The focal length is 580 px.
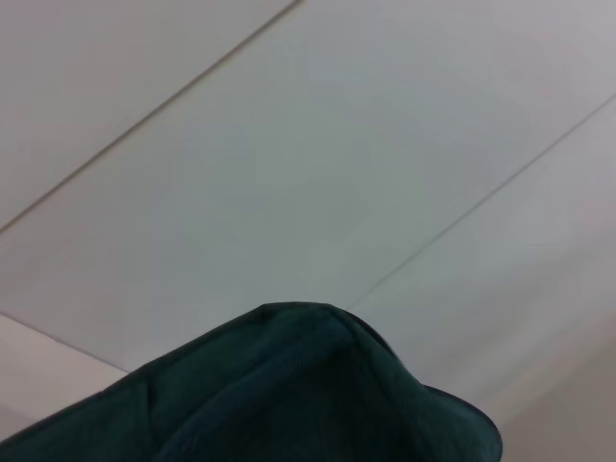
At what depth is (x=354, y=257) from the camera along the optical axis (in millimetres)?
617

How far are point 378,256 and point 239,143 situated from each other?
10.41 inches

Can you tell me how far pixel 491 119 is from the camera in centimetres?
58.1

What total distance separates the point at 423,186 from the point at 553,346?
87.4cm

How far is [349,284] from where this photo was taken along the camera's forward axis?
649mm

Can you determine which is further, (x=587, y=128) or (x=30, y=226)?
(x=587, y=128)

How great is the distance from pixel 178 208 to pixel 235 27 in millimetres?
142

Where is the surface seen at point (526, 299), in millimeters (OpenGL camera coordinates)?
(374, -111, -989)

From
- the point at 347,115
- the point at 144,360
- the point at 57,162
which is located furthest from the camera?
the point at 144,360

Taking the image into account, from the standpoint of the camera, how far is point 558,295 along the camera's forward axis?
106.3 centimetres

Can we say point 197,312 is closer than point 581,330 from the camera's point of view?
Yes

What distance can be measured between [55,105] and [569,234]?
2.550 feet

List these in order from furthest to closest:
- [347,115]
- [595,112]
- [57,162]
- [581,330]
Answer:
[581,330] → [595,112] → [347,115] → [57,162]

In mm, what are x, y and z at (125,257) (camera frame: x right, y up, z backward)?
(-134, -18, -447)

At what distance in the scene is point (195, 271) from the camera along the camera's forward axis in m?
0.500

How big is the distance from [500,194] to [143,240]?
439mm

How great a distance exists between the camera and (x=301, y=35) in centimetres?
39.7

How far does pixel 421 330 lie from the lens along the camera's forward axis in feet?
2.754

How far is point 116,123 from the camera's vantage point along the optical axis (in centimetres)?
36.9

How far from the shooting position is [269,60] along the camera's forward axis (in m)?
0.396

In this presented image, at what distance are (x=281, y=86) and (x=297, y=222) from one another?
0.148m

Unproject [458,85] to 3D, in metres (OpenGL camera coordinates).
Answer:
(0.138, 0.131, -0.519)

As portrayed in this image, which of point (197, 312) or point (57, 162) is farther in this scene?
point (197, 312)
